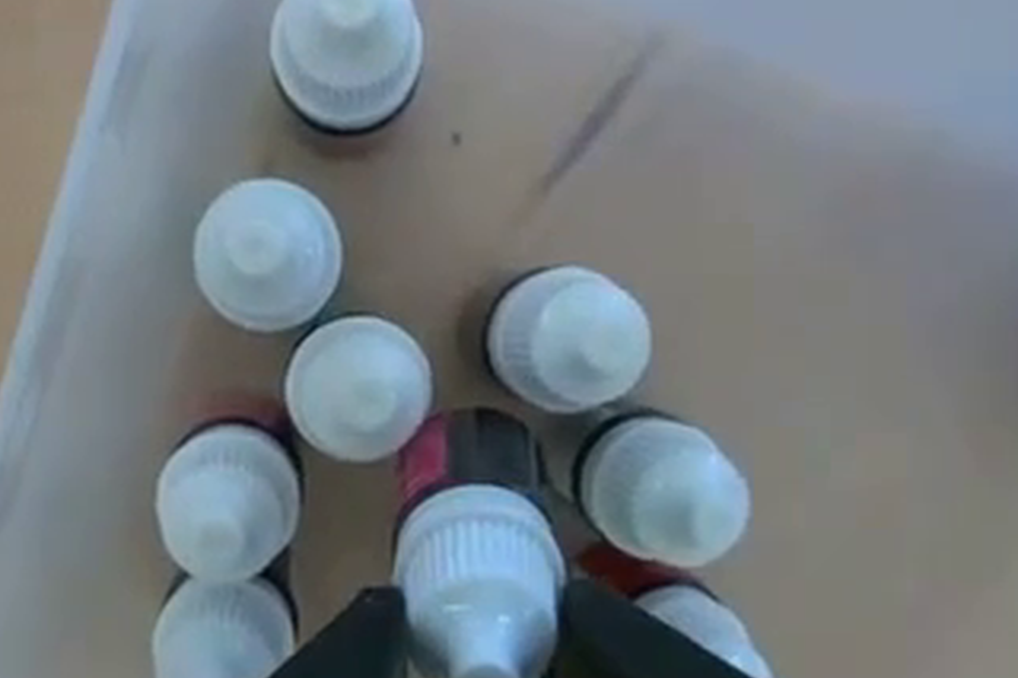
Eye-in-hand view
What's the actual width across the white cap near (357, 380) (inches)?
about 0.7 in
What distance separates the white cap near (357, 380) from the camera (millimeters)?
about 117 mm
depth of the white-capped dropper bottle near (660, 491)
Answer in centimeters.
about 12.6 cm
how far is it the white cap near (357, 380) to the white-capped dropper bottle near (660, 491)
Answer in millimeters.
about 40 mm
